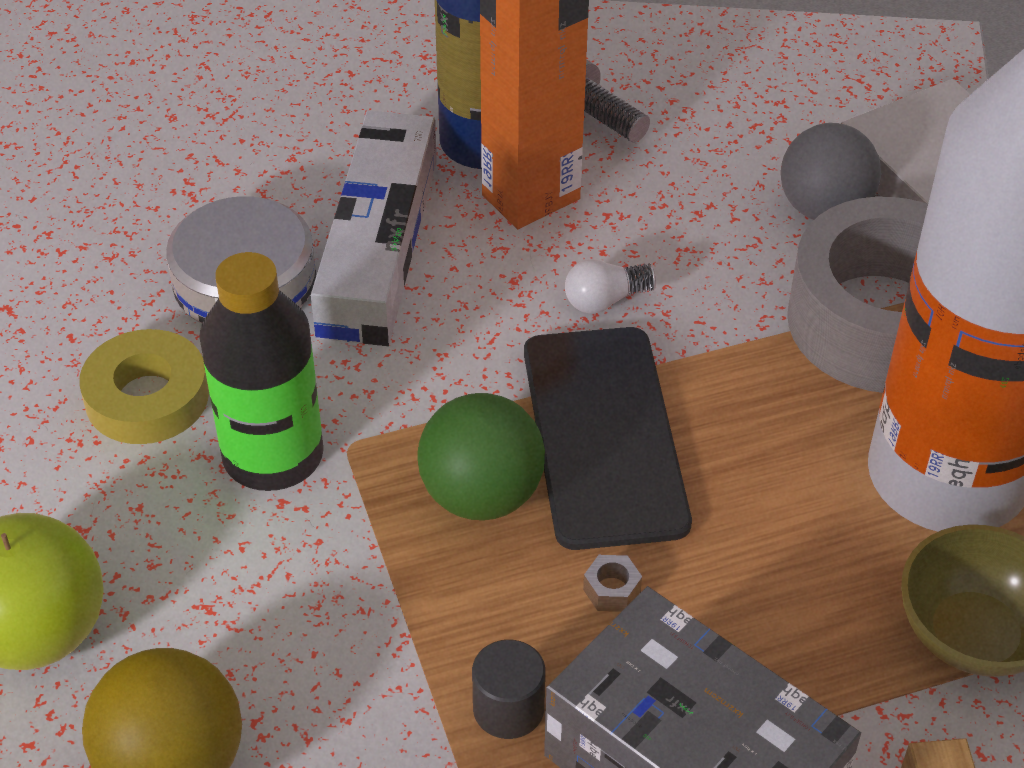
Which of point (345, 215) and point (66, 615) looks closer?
point (66, 615)

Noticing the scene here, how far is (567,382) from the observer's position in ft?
3.327

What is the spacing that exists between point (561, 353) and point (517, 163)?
0.402 feet

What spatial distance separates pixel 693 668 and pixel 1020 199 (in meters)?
0.255

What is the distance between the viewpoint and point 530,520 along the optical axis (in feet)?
3.150

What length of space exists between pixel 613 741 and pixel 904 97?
0.527 metres

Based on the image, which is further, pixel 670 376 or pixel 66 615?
pixel 670 376

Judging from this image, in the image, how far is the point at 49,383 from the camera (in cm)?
102.5

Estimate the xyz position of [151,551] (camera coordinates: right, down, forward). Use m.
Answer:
(-0.189, 0.088, 0.948)

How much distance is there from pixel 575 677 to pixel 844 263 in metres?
0.359

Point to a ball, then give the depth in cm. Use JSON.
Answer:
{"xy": [481, 456], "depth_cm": 91.3}

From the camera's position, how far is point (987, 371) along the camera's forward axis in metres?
0.861

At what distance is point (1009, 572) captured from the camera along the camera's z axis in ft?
3.021

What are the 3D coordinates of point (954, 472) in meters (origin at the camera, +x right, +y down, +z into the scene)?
(0.225, 0.045, 0.919)

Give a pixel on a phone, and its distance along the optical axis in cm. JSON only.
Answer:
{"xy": [605, 439], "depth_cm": 98.7}

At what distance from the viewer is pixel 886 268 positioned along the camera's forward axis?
42.40 inches

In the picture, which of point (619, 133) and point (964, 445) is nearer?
point (964, 445)

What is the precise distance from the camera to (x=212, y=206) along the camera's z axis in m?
1.072

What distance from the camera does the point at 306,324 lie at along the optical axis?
92.2cm
